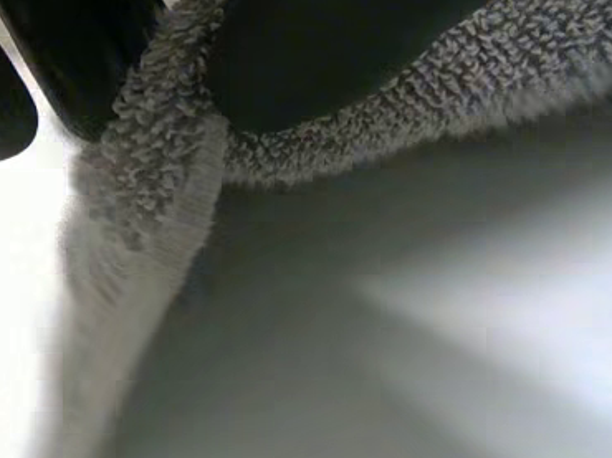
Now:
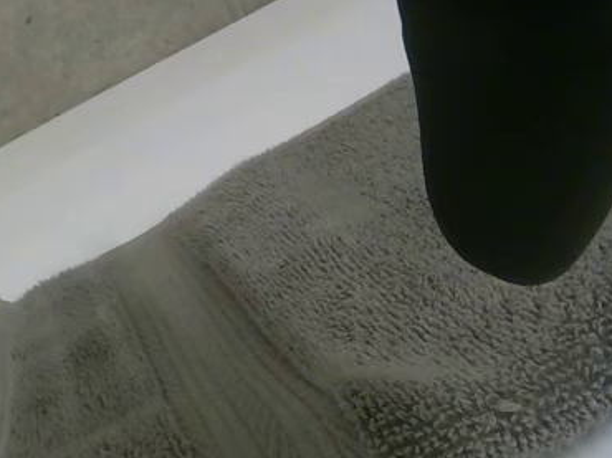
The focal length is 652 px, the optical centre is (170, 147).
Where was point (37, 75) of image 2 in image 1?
out of view
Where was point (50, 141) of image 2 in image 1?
out of view
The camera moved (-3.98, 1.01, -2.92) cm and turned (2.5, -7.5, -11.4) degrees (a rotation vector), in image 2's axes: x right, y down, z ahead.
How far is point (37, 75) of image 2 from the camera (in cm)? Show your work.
In image 1: out of view, so can't triangulate
Depth by eye ≈ 66.6 cm
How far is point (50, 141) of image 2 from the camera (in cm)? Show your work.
In image 1: out of view, so can't triangulate
Depth by eye ≈ 60.4 cm
